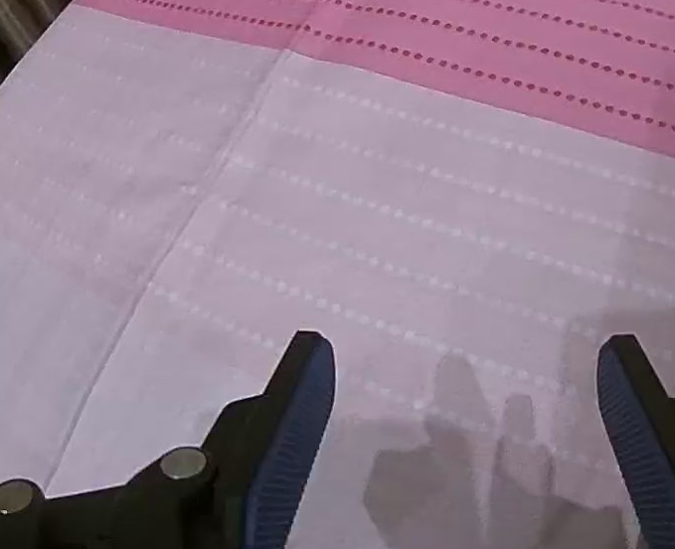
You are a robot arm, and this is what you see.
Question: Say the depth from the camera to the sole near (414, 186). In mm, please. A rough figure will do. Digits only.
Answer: not in this picture

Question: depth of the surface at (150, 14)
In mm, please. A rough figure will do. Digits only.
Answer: 290

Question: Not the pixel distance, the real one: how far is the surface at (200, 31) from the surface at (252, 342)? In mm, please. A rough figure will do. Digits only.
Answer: 157

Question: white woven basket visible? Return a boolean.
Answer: false

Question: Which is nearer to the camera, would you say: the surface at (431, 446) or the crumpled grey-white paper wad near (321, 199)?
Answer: not found

